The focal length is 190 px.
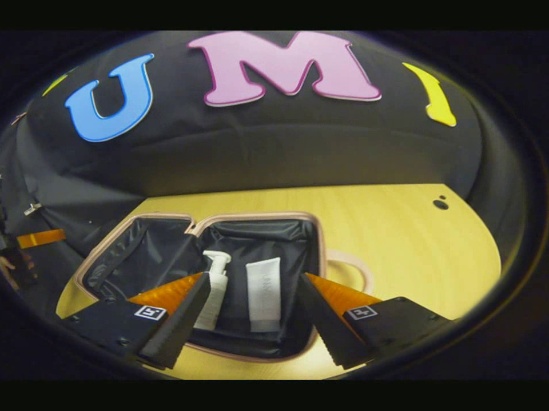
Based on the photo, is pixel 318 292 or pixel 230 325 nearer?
pixel 318 292

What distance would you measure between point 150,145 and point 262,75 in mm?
329

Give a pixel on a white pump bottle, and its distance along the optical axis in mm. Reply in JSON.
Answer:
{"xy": [215, 285], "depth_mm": 233}

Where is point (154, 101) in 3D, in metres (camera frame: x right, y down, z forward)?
(-0.261, -0.277, 0.283)

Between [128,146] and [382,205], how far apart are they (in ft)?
2.221

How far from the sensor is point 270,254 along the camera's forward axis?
0.308m

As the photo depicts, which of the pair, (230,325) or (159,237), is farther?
(159,237)

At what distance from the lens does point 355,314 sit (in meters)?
0.072

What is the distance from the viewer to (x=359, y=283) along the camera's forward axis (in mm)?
242

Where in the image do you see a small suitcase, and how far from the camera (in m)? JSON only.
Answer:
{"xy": [254, 216], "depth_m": 0.328}

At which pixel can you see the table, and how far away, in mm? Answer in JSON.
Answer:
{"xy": [397, 240], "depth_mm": 305}

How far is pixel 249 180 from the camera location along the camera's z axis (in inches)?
18.34

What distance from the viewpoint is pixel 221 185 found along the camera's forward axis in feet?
1.560

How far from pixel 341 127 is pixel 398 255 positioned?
318mm

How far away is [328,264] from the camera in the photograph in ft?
0.916

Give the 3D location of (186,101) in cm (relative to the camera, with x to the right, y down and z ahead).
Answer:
(-17.8, -25.8, 29.8)

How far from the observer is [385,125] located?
0.338 meters

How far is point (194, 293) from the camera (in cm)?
10.2

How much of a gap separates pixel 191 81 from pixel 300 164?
0.334m

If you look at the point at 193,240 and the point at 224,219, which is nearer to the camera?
the point at 193,240

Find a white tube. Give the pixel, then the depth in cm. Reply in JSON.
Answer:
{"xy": [265, 294], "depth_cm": 24.1}
